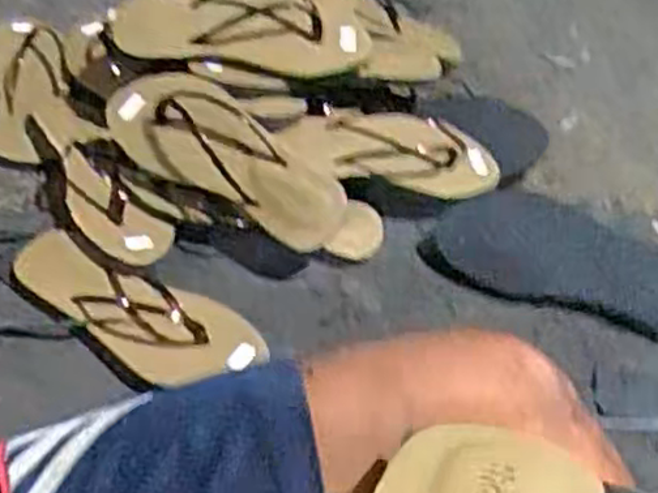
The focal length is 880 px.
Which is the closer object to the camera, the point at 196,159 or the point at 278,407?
the point at 278,407

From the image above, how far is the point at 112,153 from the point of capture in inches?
31.50

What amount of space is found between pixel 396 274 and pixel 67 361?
0.300 metres

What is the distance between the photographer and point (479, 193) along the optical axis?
0.840 metres

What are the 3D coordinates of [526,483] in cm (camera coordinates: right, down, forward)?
(6.6, 7.9, 29.8)

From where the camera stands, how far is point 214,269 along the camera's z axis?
2.604 feet

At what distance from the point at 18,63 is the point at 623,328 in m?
0.666

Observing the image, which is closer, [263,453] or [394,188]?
[263,453]

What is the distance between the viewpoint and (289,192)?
0.755 metres

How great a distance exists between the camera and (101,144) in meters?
0.812

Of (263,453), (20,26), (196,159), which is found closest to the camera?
(263,453)

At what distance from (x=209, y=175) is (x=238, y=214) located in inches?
1.66

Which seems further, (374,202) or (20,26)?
(20,26)

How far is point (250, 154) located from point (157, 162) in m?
0.085

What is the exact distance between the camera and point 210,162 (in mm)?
757

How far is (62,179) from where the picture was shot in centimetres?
81.5

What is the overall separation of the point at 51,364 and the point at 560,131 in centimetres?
61.3

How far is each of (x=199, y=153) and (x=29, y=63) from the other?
29.1 cm

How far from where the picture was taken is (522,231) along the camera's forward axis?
829mm

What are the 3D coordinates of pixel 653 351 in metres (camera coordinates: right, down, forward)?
(0.279, 0.090, 0.770)

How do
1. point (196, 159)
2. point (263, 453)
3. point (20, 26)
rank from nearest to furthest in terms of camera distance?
point (263, 453) < point (196, 159) < point (20, 26)

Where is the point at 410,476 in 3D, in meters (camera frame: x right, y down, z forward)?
(0.028, 0.080, 0.308)

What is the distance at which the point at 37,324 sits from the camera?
0.714 meters
